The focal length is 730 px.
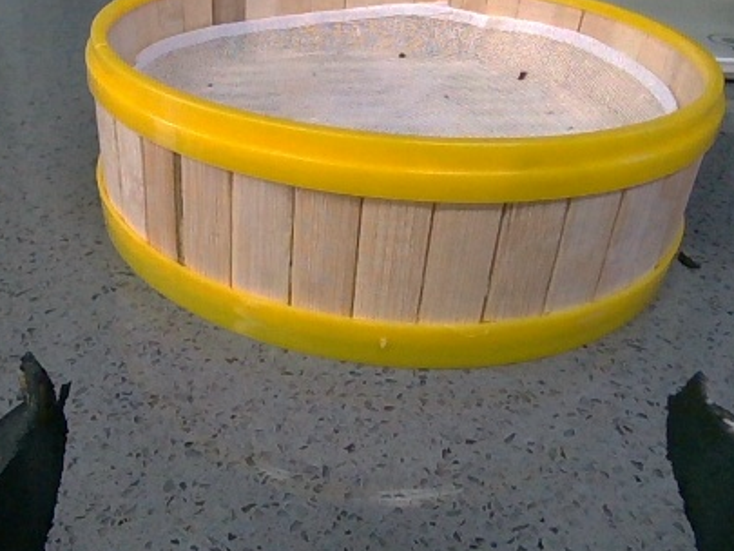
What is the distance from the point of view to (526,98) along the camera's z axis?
31.6 cm

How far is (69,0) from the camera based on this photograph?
1.704 feet

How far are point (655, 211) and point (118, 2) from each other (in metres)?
0.199

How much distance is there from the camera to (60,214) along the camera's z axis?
25.2cm

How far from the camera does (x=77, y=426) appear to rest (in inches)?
6.74

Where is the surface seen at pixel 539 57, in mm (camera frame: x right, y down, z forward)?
(78, -100, 336)

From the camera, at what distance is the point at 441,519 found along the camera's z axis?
161 millimetres

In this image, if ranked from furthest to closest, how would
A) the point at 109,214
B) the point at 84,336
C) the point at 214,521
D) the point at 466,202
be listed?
1. the point at 109,214
2. the point at 84,336
3. the point at 466,202
4. the point at 214,521

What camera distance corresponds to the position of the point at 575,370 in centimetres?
21.1

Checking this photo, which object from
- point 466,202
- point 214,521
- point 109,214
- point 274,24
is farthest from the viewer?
point 274,24

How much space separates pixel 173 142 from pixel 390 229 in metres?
0.062

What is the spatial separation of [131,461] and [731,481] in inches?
4.87

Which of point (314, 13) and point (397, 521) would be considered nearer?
point (397, 521)

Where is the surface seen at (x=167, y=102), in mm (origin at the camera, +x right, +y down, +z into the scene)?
(-52, -45, 184)

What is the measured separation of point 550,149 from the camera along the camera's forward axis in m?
0.177

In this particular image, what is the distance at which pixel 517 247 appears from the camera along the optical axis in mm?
187

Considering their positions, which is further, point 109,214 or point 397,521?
point 109,214

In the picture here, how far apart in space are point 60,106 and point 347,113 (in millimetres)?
153

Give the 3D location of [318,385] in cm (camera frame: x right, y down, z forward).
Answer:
(-1.3, 2.9, 19.4)

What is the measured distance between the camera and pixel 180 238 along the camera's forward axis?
0.202 meters

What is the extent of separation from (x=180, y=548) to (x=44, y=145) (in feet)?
0.705

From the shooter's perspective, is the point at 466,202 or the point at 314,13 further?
the point at 314,13

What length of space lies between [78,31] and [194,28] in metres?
0.177
